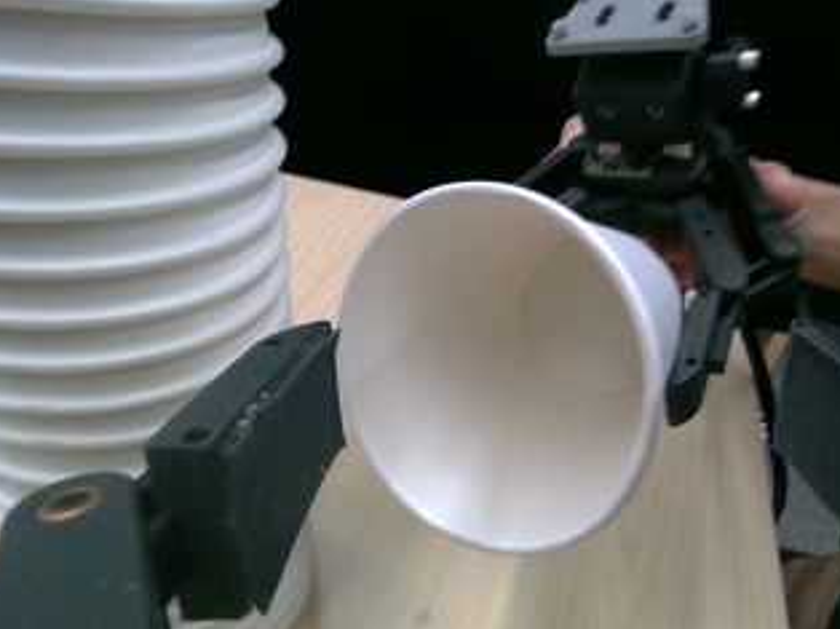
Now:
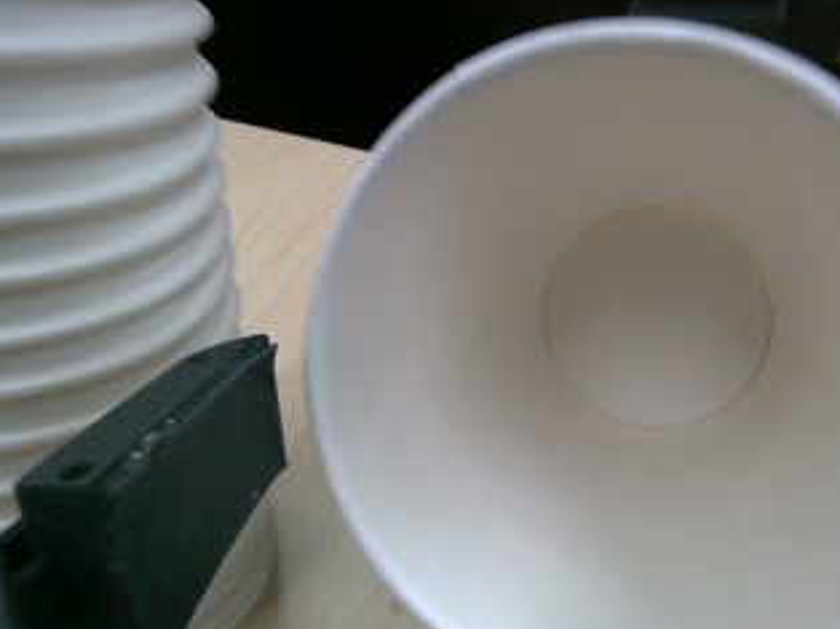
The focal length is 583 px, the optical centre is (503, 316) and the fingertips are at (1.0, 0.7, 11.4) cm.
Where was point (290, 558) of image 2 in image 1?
[326, 577]
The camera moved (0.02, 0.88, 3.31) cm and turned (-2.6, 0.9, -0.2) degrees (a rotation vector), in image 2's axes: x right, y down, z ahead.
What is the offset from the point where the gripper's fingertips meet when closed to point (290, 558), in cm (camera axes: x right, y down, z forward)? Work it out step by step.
Same point in image 1: (326, 577)
Lens distortion: small
Without the rotation = (326, 577) rotated by (2.6, -0.9, 0.2) degrees = (319, 546)
Disparity in x = 319 - 290 = 29 px
Pixels from centre = 319 - 503 = -184 px
Depth = (focal length · move right - pixels from centre · move ahead) / disparity = (583 · 0.02 - (-184) · 3.31) / 29 = (11.66 - (-609.04)) / 29 = 620.7 / 29 = 21.4 cm
Right of the camera = (x - centre x) · depth / focal length = (290 - 503) · 21.4 / 583 = -7.8 cm
Down from the camera = (y - centre y) · depth / focal length = (558 - 316) · 21.4 / 583 = 8.9 cm
From the fingertips = (right, down, depth) - fingertips = (-7.8, 8.9, 21.4) - (1.0, 0.7, 11.4) = (-8.8, 8.2, 10.0) cm
Would closing now pinch that exact spot? no
